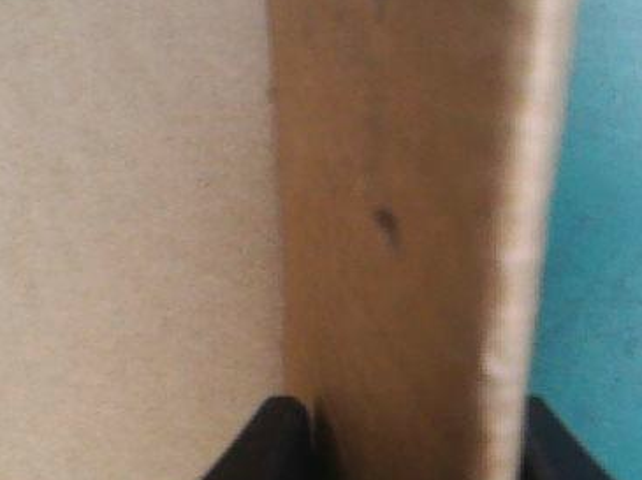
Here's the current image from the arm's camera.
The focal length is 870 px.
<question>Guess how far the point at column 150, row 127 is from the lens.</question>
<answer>17.1 cm</answer>
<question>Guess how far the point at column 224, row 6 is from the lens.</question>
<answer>16.1 cm</answer>
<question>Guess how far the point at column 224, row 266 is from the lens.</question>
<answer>17.6 cm</answer>
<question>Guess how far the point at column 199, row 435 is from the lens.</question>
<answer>19.0 cm</answer>
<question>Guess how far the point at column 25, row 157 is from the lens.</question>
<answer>18.0 cm</answer>
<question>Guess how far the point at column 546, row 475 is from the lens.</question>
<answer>9.4 cm</answer>
